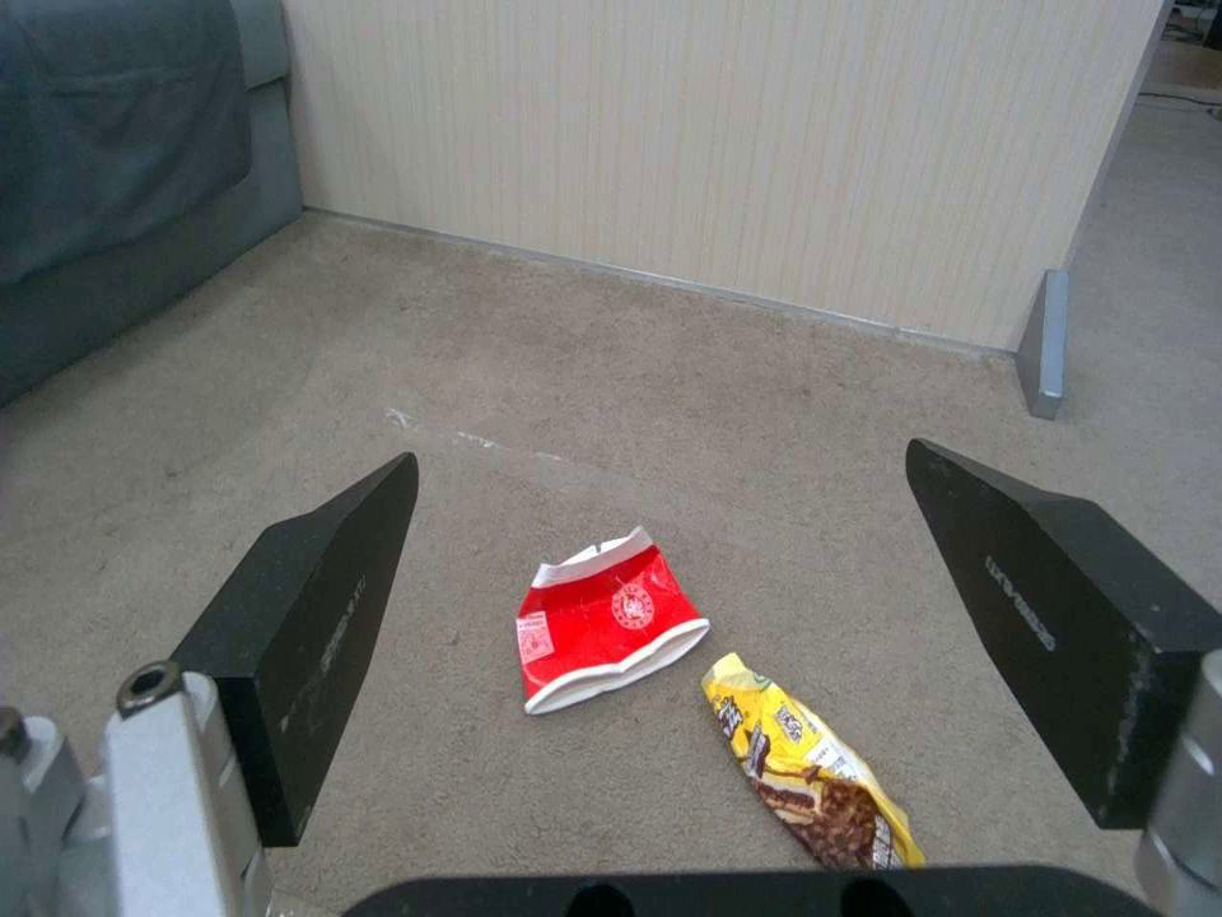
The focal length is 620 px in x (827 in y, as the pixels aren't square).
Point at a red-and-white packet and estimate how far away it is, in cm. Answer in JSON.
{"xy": [605, 619], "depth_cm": 55.3}
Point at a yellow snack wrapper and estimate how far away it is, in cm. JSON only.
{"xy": [803, 772], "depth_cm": 47.3}
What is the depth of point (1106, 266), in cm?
128.2
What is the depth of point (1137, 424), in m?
0.875
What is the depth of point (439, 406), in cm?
77.9
